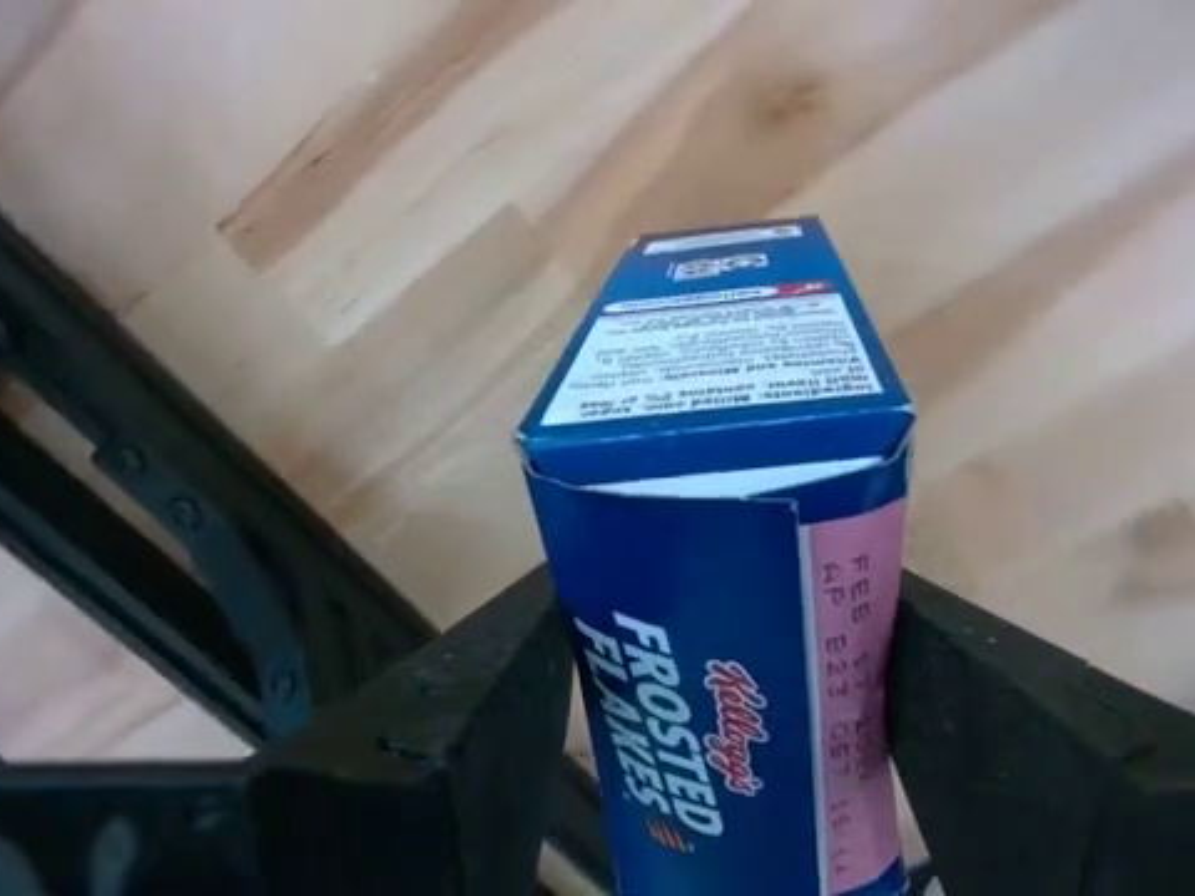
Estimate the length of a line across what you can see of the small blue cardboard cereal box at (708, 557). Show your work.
True size ≈ 3.6 cm
Edge pixels: (548, 557), (899, 557)
Size in pixels = 899 - 548 = 351 px
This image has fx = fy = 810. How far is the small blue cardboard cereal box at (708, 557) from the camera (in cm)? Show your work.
Distance = focal length · true size / size in pixels = 810 · 3.6 / 351 = 8.3 cm
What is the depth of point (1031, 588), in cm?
26.0
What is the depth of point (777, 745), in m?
0.088
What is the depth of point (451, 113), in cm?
20.2
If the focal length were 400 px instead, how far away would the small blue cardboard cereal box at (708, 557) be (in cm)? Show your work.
Distance = focal length · true size / size in pixels = 400 · 3.6 / 351 = 4.1 cm
